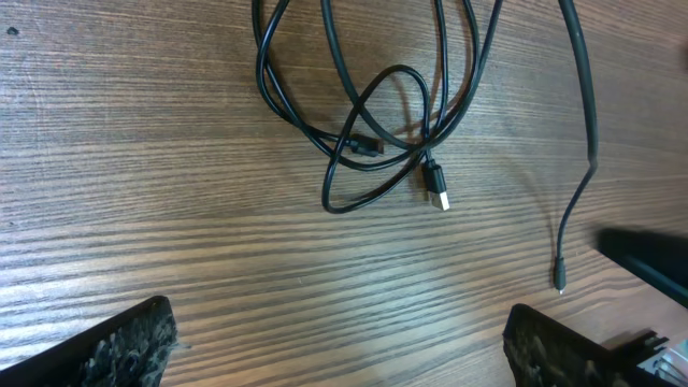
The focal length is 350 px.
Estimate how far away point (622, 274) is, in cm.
39.5
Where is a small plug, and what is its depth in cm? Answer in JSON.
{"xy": [433, 176], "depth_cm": 21.7}
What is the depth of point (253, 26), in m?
0.155
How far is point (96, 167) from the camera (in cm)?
14.3
